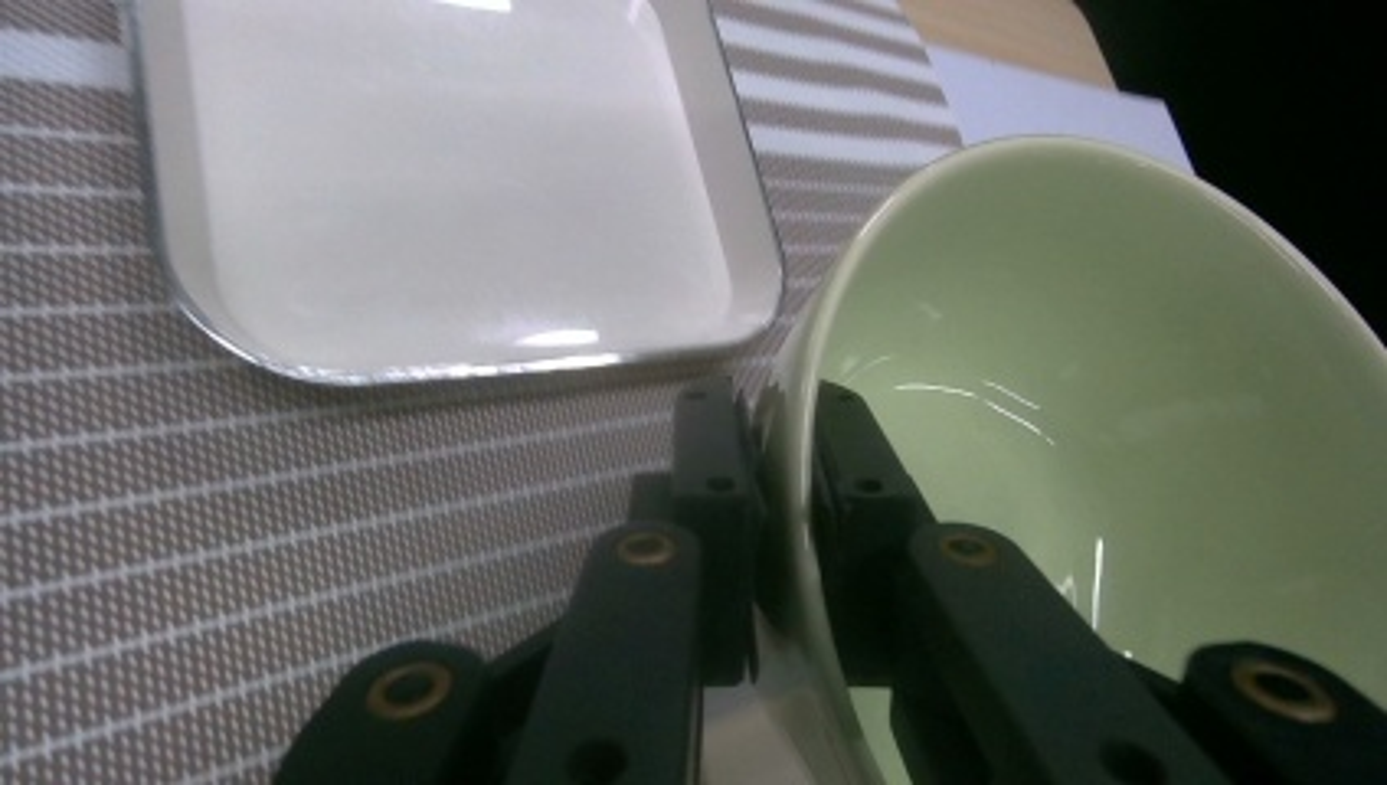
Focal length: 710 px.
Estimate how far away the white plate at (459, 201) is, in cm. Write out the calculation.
Actual size ≈ 15.3 cm
Edges: (158, 191), (760, 191)
Size in the image = 760 - 158 = 602 px
Depth = focal length · actual size / size in the image = 710 · 15.3 / 602 = 18.0 cm
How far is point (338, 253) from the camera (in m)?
0.160
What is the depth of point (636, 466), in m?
0.186
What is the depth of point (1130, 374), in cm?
13.6
